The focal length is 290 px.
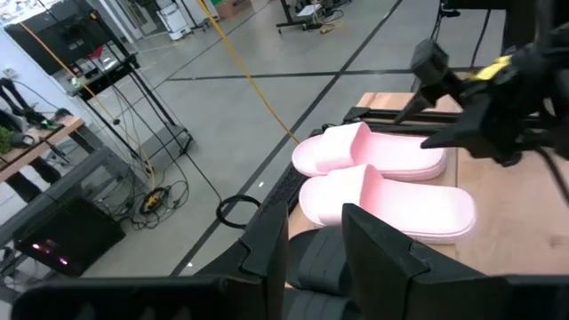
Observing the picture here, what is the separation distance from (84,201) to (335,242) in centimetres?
231.7

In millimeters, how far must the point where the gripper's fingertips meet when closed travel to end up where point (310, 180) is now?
379

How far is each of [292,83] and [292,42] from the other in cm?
118.0

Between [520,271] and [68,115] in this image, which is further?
[68,115]

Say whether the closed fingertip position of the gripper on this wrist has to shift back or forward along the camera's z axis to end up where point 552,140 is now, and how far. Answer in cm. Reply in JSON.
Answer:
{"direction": "forward", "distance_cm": 14.0}

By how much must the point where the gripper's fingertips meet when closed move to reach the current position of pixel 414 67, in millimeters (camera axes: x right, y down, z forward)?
(135, -127, 214)

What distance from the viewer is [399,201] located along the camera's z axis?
1.313ft

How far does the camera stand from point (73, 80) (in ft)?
7.401

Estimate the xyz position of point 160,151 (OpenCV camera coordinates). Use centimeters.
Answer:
(-130.8, -11.6, 296.8)

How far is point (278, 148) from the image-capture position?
232.9cm

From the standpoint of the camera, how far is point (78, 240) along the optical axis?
6.904 ft

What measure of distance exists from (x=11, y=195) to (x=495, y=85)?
10.647 feet

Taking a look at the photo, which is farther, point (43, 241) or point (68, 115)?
point (68, 115)

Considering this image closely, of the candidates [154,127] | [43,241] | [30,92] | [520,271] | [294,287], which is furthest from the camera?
[154,127]

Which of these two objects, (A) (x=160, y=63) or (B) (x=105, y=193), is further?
(A) (x=160, y=63)

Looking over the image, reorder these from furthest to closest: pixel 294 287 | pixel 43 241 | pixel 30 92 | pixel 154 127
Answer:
pixel 154 127
pixel 30 92
pixel 43 241
pixel 294 287

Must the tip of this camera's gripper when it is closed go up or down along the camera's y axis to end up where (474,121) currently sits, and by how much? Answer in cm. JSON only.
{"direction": "up", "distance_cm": 6.1}

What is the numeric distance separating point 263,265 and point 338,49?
136.01 inches

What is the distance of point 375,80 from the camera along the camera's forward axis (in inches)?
97.76

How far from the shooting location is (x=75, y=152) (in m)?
2.427

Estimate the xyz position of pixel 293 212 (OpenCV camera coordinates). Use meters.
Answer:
(0.016, 0.113, 0.661)

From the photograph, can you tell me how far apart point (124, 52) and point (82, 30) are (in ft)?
1.015

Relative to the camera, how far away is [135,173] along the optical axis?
263.2 centimetres

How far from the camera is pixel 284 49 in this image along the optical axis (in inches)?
149.56

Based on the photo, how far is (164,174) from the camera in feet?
8.864

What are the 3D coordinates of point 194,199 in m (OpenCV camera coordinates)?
(-0.733, 0.292, 2.277)

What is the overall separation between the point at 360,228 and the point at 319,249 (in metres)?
0.286
